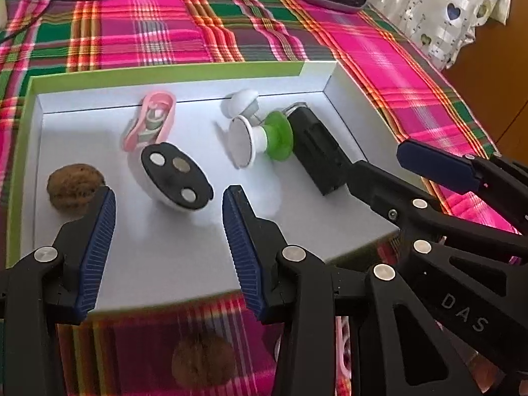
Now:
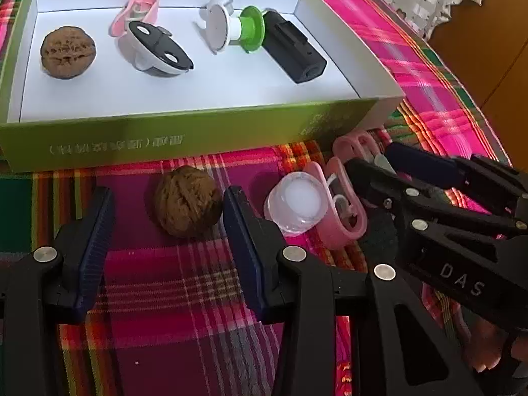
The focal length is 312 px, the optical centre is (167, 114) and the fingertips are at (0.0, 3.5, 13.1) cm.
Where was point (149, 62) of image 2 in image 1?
[165, 202]
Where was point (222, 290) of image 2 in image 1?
out of view
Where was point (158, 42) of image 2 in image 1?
[173, 175]
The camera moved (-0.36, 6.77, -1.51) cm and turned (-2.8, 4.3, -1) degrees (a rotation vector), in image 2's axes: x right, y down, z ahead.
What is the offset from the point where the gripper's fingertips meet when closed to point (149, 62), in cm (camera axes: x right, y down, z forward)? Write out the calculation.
Same point in image 1: (165, 202)
Lens distortion: small
Corrected for the turn = (165, 202) rotated by (2.8, -4.3, 1) degrees = (140, 186)
Disparity in y = 186 - 62 = 124 px
Pixels from centre = 186 - 114 = 72 px
Depth = (focal length × move down - pixels from centre × move ahead) / disparity = (312 × 6.77 - 72 × (-1.51)) / 124 = (2112.24 - (-108.72)) / 124 = 2220.96 / 124 = 17.9 cm
Right of the camera = (x - centre x) × depth / focal length = (149 - 167) × 17.9 / 312 = -1.0 cm
Down from the camera = (y - centre y) × depth / focal length = (62 - 114) × 17.9 / 312 = -3.0 cm
Offset = (right, down, depth) - fingertips = (-1.0, -3.0, 17.9) - (0.0, 3.5, 13.1) = (-1.0, -6.5, 4.8) cm
If I closed now, would that point be between the fingertips? no
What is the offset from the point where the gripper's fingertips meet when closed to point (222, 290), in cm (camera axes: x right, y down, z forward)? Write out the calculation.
Same point in image 1: out of view, so can't triangulate
Depth by eye ≈ 11.4 cm
Right of the camera ≈ 2.3 cm
Down from the camera ≈ 7.3 cm
Offset = (right, down, depth) - fingertips = (2.3, 7.3, 11.4) - (0.0, 3.5, 13.1) = (2.3, 3.8, -1.7) cm
If I closed now, would that point be between the fingertips? no
